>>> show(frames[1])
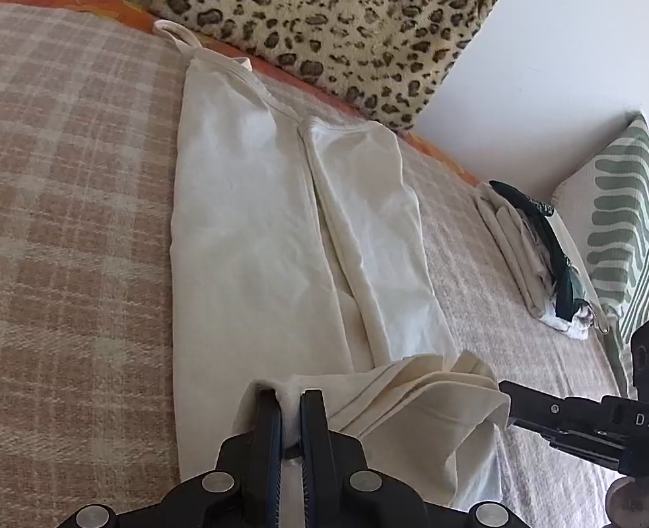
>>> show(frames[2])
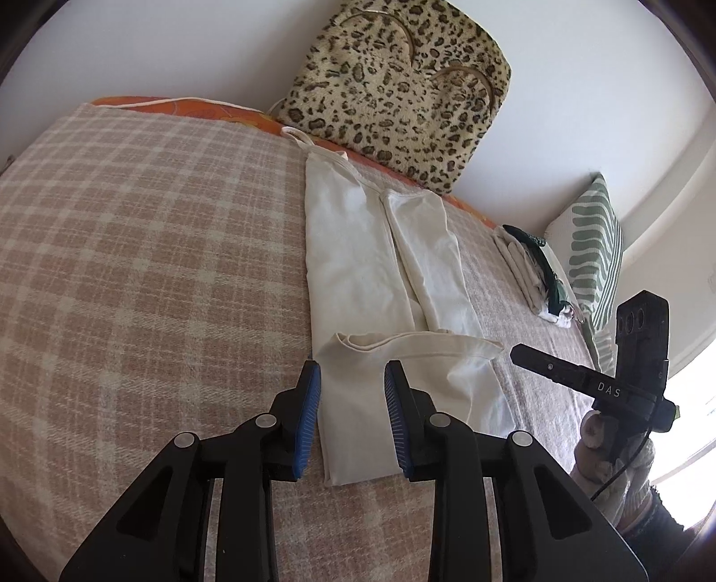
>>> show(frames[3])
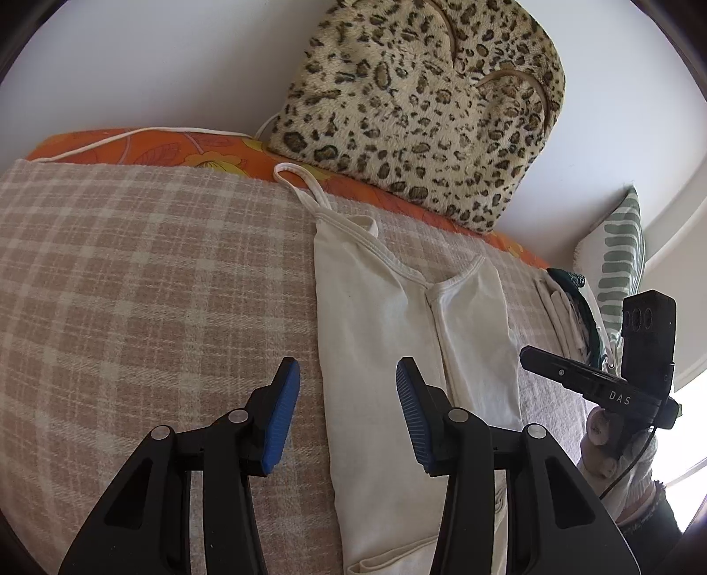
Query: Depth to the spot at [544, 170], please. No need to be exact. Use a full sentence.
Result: The estimated depth of the spot at [544, 170] from the camera is 43 cm.
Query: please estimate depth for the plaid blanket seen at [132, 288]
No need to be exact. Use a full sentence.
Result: The plaid blanket seen at [132, 288] is at a depth of 13 cm.
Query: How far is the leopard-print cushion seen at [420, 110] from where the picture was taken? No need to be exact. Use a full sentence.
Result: The camera is separated from the leopard-print cushion seen at [420, 110] by 26 cm.
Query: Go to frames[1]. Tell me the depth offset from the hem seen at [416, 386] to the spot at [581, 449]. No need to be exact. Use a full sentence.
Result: With the hem seen at [416, 386] set to zero depth, the spot at [581, 449] sits at 7 cm.
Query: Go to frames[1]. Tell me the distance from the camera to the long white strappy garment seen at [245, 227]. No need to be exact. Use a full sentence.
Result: Along the camera's viewing axis, the long white strappy garment seen at [245, 227] is 21 cm out.
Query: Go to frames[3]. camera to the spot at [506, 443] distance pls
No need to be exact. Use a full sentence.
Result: The estimated depth of the spot at [506, 443] from the camera is 6 cm.
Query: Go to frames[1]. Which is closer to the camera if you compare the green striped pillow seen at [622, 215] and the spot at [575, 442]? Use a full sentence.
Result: Checking the green striped pillow seen at [622, 215] against the spot at [575, 442], the one with less depth is the spot at [575, 442].
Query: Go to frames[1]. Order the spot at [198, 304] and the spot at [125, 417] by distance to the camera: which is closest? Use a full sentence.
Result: Out of the spot at [198, 304] and the spot at [125, 417], closest to the camera is the spot at [125, 417].
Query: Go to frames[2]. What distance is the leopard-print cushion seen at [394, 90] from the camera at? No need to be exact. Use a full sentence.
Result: The leopard-print cushion seen at [394, 90] has a depth from the camera of 36 cm.
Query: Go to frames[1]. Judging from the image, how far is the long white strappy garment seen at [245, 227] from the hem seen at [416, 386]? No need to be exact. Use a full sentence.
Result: The 3D distance between the long white strappy garment seen at [245, 227] and the hem seen at [416, 386] comes to 12 cm.
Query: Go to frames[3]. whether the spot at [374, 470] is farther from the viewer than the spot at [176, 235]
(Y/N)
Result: N
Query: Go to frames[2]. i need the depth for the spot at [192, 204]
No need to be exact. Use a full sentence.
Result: The depth at the spot at [192, 204] is 19 cm.
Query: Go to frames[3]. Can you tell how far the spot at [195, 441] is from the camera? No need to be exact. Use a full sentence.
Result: The depth at the spot at [195, 441] is 6 cm.
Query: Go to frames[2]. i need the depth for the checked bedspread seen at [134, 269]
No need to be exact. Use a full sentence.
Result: From the lens, the checked bedspread seen at [134, 269] is about 14 cm away.
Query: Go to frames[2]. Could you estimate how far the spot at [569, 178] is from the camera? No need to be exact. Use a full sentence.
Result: Along the camera's viewing axis, the spot at [569, 178] is 63 cm out.
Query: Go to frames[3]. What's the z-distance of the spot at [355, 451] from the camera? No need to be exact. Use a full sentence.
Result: The camera sees the spot at [355, 451] at a depth of 13 cm.
